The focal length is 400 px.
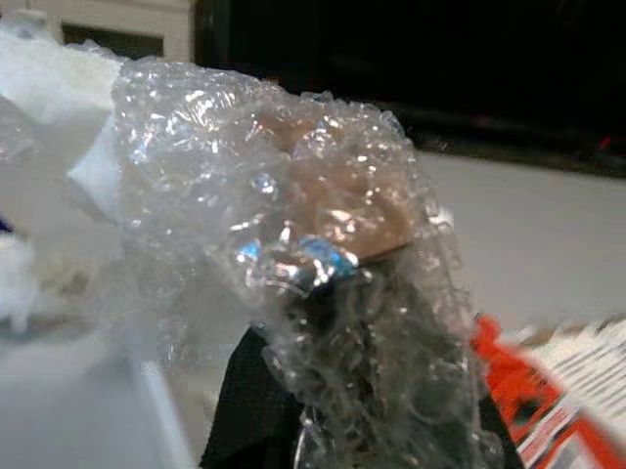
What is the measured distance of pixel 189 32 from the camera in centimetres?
96.4

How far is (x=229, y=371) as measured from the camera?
70 millimetres

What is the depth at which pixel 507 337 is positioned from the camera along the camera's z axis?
0.701 ft

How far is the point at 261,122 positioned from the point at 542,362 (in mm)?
173

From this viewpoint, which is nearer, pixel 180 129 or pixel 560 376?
pixel 180 129

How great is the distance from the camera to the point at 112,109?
9.7cm

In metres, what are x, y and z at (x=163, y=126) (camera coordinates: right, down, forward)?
(-0.033, -0.023, 0.089)

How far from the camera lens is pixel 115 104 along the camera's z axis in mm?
97

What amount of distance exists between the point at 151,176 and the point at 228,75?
3.0 cm

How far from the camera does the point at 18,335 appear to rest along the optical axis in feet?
0.572

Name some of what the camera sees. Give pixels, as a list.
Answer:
- wrap [285, 195]

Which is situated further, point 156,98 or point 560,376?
point 560,376

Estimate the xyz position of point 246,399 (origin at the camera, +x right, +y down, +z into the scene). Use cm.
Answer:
(-1.1, 2.8, 6.5)

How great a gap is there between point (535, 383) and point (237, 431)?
0.510ft

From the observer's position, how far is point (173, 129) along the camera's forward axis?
88 mm

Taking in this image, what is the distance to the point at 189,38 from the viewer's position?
3.186 ft

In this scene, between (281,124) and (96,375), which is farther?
(96,375)

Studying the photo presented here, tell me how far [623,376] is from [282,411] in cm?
18.5
